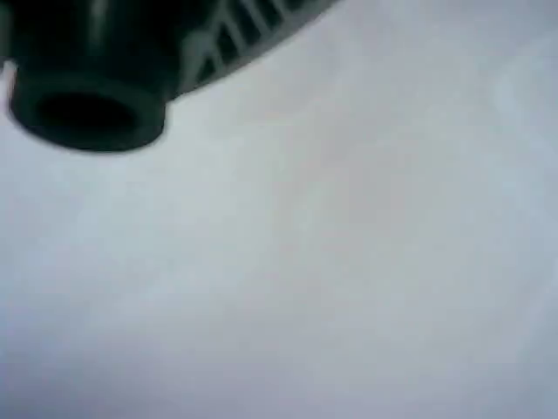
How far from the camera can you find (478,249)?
0.208 metres

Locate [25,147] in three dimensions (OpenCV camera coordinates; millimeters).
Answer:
(-125, -30, 188)

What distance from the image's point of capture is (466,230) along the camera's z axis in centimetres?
20.4

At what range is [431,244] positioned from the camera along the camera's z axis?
0.680 feet

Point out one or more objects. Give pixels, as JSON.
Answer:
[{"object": "matte black tubular sleeve", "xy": [86, 114]}]

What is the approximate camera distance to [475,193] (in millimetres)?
196

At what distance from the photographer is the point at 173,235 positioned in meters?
0.207

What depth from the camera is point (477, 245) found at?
0.680 feet

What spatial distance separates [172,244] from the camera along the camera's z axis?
209 millimetres

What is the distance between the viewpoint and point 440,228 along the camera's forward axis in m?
0.203

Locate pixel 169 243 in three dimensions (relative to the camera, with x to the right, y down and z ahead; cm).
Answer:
(-6.3, 1.8, 20.9)
